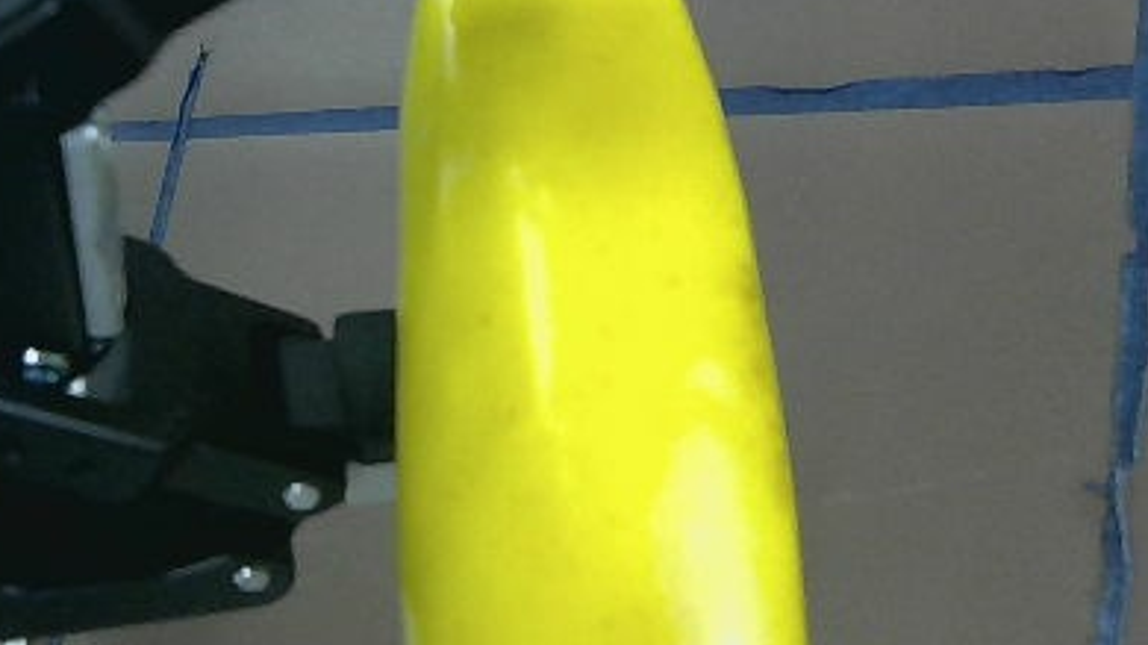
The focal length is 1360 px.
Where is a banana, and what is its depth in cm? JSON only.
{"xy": [596, 487], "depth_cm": 11.6}
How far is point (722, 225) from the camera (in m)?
0.13
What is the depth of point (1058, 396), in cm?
35.4
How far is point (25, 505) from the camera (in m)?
0.18
